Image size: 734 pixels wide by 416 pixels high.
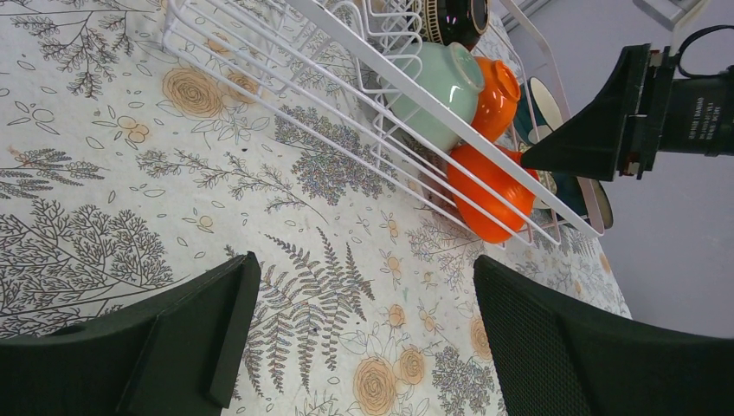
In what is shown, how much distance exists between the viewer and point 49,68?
199mm

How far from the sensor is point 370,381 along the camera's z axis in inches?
10.22

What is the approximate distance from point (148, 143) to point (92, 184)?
0.131 feet

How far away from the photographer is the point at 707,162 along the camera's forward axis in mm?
645

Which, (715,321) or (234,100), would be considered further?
(715,321)

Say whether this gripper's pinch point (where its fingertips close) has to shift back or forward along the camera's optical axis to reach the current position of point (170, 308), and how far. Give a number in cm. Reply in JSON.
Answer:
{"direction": "back", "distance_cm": 6.1}

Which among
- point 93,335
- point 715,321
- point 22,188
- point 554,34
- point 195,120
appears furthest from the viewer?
point 554,34

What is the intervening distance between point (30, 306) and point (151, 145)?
10.2 cm

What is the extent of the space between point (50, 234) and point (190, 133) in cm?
9.7

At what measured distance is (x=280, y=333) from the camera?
23.0 cm

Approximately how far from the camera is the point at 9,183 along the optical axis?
0.559ft

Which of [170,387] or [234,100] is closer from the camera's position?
[170,387]

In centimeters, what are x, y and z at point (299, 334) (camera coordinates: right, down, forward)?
(-4.4, 7.9, 23.9)

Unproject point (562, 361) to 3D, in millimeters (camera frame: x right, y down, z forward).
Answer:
(42, 33, 80)

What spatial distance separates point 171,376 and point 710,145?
0.364 m

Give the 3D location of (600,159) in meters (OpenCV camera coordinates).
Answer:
(0.192, -0.044, 0.306)

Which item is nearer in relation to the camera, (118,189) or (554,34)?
(118,189)

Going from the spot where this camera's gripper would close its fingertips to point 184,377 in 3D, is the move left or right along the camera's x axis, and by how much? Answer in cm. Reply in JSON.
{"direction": "left", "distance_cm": 4.3}

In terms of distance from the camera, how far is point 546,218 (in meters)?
0.580

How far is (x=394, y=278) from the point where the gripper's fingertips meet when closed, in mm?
170

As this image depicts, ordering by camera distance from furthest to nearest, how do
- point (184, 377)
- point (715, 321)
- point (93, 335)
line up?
point (715, 321), point (184, 377), point (93, 335)

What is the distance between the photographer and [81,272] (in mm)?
176

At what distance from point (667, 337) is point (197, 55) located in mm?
299

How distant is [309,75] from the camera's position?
1.109 feet

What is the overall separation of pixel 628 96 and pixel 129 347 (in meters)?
0.336

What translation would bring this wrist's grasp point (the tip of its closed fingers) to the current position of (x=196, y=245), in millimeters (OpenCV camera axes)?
(-98, 1, 67)

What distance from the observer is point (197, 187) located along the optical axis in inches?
9.03
